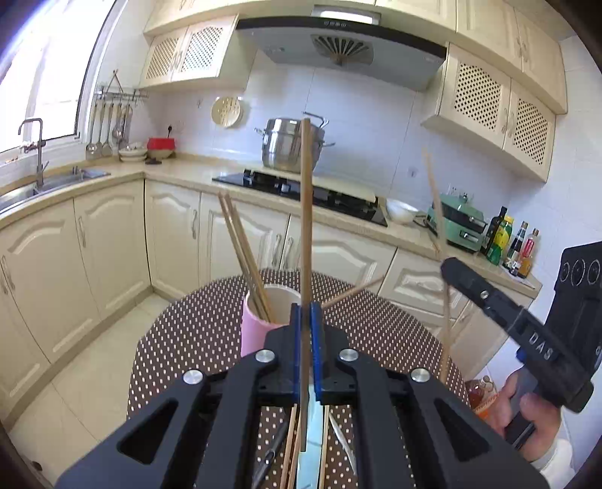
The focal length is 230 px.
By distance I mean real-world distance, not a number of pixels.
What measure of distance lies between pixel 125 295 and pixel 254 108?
4.421 ft

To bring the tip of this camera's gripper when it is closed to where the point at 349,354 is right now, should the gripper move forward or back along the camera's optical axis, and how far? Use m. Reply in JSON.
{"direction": "back", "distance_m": 0.052}

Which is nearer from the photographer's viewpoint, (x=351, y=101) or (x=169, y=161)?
(x=351, y=101)

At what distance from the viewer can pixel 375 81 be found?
3.273 feet

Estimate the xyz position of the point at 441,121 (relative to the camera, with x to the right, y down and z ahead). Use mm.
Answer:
(642, -608, 809)

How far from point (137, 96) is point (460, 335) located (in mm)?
2388

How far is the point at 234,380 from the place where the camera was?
2.49 inches

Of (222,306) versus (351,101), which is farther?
(351,101)

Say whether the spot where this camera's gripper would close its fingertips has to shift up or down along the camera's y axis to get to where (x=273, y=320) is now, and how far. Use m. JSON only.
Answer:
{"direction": "down", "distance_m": 0.055}

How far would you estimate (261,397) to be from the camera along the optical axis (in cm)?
6.4

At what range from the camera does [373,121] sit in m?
1.10

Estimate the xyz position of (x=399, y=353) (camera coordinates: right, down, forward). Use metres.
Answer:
(0.181, 0.191, 0.381)

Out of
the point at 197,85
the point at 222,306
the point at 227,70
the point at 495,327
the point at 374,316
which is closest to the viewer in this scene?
the point at 222,306

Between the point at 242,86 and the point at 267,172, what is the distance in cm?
76.1

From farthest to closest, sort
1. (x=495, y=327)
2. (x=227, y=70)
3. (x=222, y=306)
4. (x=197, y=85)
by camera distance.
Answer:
(x=197, y=85)
(x=227, y=70)
(x=495, y=327)
(x=222, y=306)

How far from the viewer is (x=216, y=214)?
0.91 m

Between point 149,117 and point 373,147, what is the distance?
1584mm

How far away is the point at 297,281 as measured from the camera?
540 mm

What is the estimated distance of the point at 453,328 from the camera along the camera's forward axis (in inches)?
32.82

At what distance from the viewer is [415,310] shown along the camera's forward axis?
854 mm

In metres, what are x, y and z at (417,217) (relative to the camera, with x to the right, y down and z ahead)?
(0.619, -0.186, 1.143)

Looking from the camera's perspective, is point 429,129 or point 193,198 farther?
point 429,129

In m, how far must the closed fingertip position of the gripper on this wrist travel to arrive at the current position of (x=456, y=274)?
0.12

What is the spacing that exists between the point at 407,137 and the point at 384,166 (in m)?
0.22

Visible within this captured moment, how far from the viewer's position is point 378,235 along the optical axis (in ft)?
2.54

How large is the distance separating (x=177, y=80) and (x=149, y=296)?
1.35 metres

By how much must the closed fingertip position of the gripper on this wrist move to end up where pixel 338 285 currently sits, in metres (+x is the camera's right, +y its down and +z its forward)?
(0.085, 0.046, 0.428)
